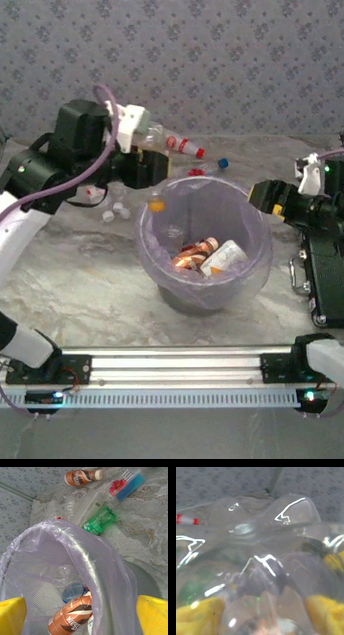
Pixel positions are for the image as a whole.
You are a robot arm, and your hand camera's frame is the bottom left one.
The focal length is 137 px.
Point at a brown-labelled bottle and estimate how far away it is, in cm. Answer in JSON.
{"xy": [70, 615], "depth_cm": 27.3}
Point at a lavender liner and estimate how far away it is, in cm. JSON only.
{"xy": [107, 582], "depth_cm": 12.6}
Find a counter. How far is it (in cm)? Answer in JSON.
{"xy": [163, 536], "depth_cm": 33.8}
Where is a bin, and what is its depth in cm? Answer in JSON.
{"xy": [83, 551], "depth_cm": 13.2}
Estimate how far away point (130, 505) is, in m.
0.415
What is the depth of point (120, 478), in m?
0.391
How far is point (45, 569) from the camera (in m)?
0.315
